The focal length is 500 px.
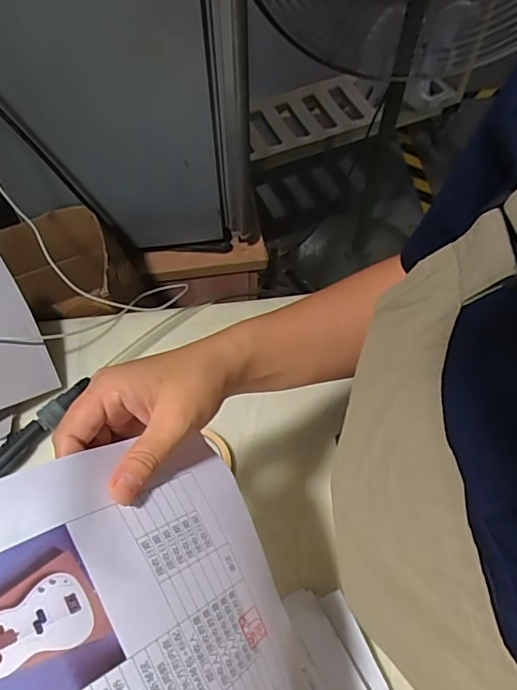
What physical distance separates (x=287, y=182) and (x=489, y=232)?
1.580 metres

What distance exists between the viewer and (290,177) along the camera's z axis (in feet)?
5.654

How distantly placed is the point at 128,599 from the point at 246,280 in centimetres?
73.2

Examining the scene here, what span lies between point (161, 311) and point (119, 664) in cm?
48.7

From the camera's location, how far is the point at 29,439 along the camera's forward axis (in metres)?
0.529

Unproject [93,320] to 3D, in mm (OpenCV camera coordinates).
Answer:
(-214, -28, 641)

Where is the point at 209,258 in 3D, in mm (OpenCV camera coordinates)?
(-87, -141, 878)

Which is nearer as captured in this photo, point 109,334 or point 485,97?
point 109,334

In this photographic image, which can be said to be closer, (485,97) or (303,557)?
(303,557)

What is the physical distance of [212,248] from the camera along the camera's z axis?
0.880 meters

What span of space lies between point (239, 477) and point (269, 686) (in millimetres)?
267

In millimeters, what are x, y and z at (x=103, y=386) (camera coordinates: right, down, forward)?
(-85, 24, 266)

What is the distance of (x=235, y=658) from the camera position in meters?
0.241

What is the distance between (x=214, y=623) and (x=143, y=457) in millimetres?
95

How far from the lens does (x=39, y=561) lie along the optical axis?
21.2cm

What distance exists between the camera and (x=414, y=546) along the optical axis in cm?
21.2

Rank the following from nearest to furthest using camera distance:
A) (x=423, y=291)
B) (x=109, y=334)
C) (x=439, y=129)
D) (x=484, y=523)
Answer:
(x=484, y=523) < (x=423, y=291) < (x=109, y=334) < (x=439, y=129)

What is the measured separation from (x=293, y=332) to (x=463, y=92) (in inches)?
66.27

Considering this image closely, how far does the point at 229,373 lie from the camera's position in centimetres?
29.6

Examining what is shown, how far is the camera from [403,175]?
1.609m

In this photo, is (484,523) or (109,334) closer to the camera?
(484,523)

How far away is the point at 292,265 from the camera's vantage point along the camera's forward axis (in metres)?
1.547

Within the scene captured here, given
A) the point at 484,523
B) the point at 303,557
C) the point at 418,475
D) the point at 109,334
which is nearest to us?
the point at 484,523
